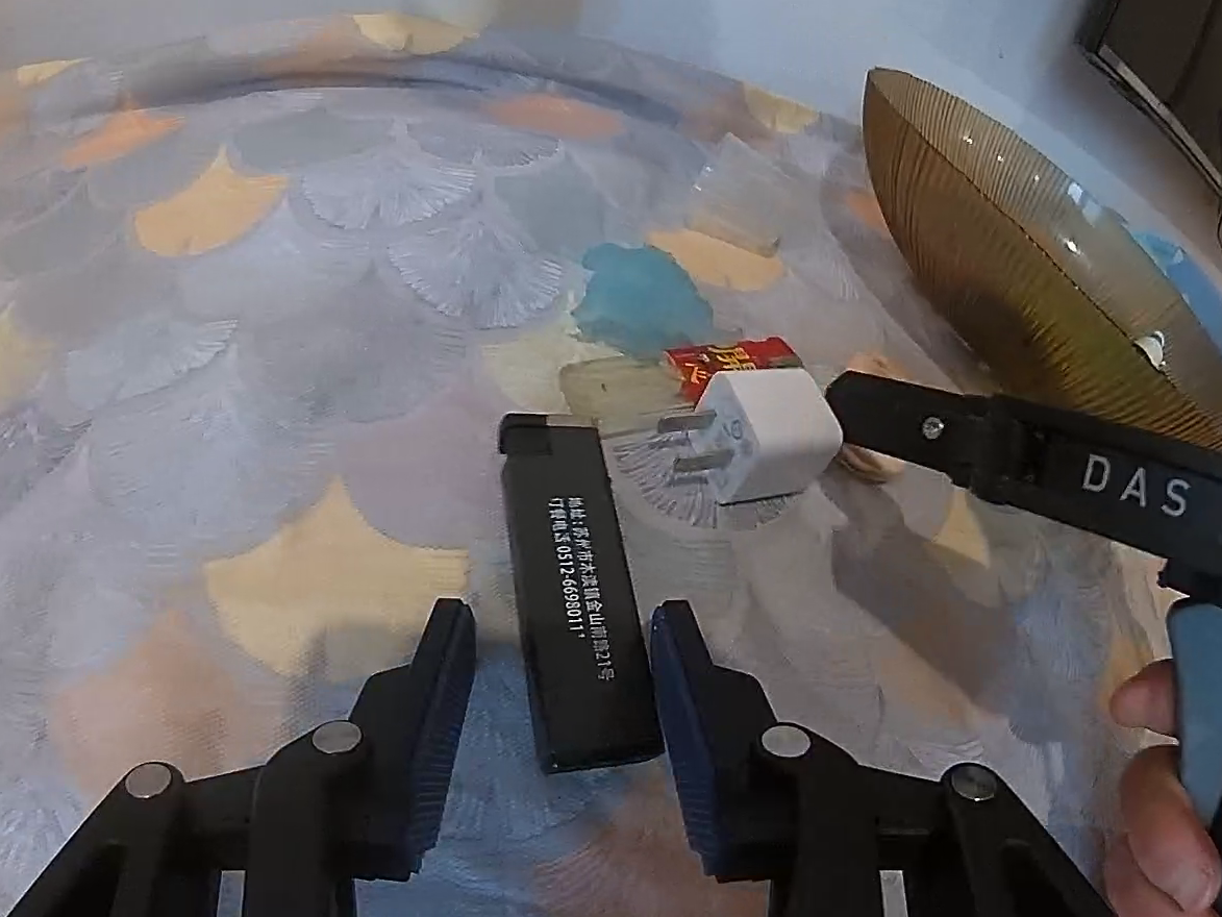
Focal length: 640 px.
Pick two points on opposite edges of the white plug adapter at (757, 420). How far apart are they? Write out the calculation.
True span ≈ 3.4 cm
Edges: (755, 370), (762, 500)
Apparent span = √((762 − 755)² + (500 − 370)²) = 130 px
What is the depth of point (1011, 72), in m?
0.33
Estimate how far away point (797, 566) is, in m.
0.15
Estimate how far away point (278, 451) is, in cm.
14.1
